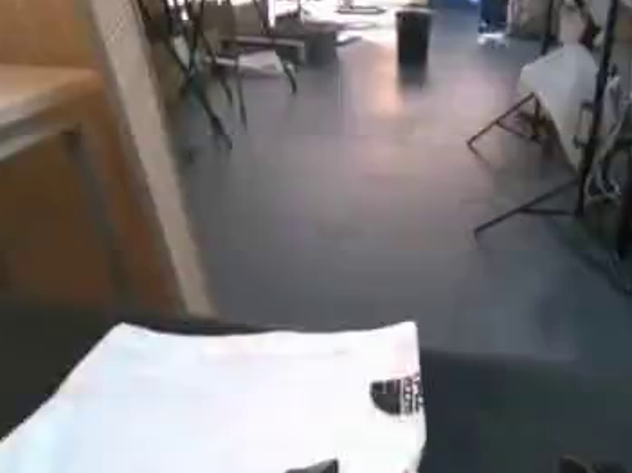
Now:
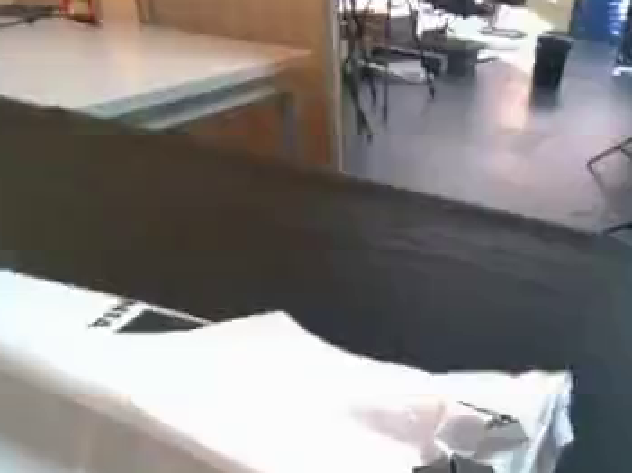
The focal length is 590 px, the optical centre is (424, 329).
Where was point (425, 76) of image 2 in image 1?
[283, 67]
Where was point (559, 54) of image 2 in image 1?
[421, 28]
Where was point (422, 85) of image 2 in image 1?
[281, 77]
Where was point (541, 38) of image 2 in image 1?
[400, 13]
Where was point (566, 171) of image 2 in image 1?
[447, 155]
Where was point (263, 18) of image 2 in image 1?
[34, 31]
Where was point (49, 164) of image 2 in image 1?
out of view
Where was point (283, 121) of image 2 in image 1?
[75, 166]
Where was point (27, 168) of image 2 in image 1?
out of view
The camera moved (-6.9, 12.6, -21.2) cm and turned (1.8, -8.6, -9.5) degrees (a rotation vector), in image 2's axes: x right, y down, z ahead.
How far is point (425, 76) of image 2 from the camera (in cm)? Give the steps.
Same point in image 1: (283, 67)
Lens distortion: small
With the camera's turn undone = (283, 67) rotated by (-1.8, 8.6, 9.5) degrees = (417, 82)
Shift in x = 417 - 425 = -8 px, too small to triangulate
Estimated depth: about 467.0 cm
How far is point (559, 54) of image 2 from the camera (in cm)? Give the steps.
Same point in image 1: (421, 28)
Lens distortion: small
With the camera's turn undone = (421, 28) rotated by (-1.8, 8.6, 9.5) degrees = (558, 57)
Shift in y = 57 - 54 = 3 px, too small to triangulate
Estimated depth: about 485.6 cm
